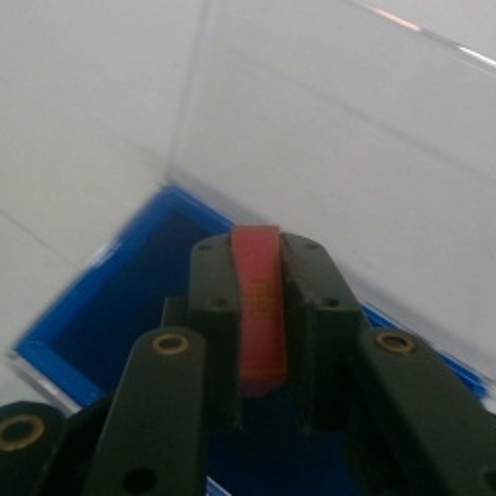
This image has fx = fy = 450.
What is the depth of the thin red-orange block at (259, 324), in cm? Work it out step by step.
Actual size ≈ 4.0 cm
Endpoints: (255, 225), (263, 392)
Size in the image = √((263 − 255)² + (392 − 225)²) = 167 px
Distance = focal length × actual size / size in the image = 450 × 4.0 / 167 = 10.8 cm
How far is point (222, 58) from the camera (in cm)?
23.3
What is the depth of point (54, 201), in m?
0.191
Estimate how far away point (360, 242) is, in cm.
18.5
